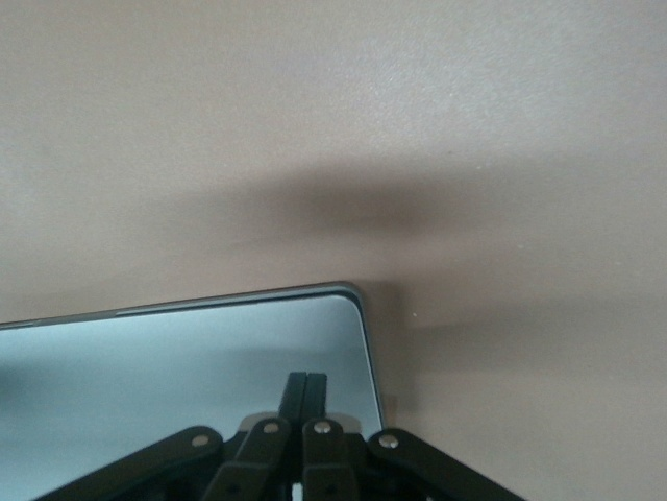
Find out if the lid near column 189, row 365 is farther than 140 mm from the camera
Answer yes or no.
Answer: Yes.
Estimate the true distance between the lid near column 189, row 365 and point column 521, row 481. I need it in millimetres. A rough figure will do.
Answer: 173 mm.
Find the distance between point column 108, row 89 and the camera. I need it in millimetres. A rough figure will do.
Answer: 179 mm.
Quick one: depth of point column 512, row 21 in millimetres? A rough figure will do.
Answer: 147 mm.
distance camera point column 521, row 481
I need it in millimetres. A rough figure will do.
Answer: 194 mm.
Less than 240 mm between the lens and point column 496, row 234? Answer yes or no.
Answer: Yes.
